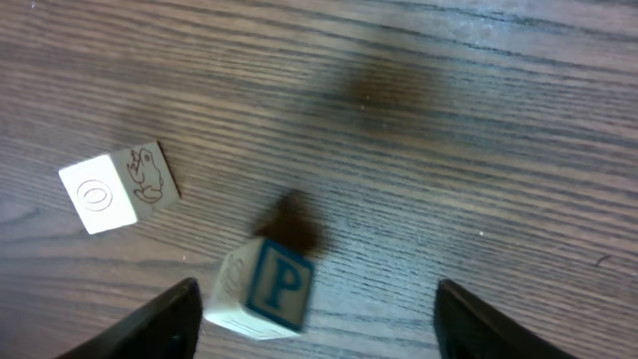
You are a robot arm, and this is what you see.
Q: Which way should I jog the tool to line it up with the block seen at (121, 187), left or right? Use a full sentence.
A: To bring the tool in line with the block seen at (121, 187), nudge it left.
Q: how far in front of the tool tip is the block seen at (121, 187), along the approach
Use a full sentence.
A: The along-axis distance from the fingertips to the block seen at (121, 187) works out to 4.4 cm.
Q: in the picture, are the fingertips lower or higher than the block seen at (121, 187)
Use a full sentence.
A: The fingertips are lower in the picture.
